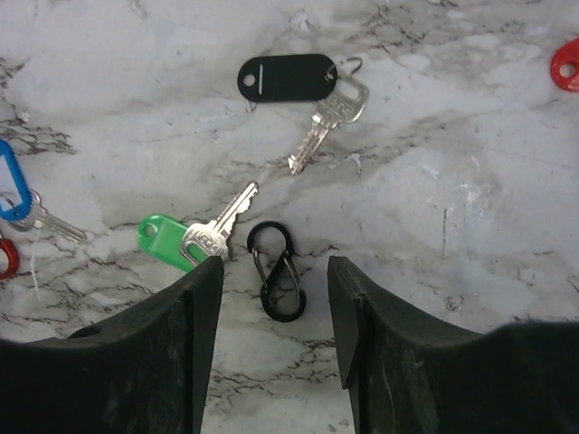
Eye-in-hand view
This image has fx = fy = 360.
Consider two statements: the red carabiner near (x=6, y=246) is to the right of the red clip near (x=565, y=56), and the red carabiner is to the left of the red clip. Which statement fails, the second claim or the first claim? The first claim.
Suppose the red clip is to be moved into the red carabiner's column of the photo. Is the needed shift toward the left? Yes.
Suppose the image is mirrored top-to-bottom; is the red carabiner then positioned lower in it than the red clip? No.
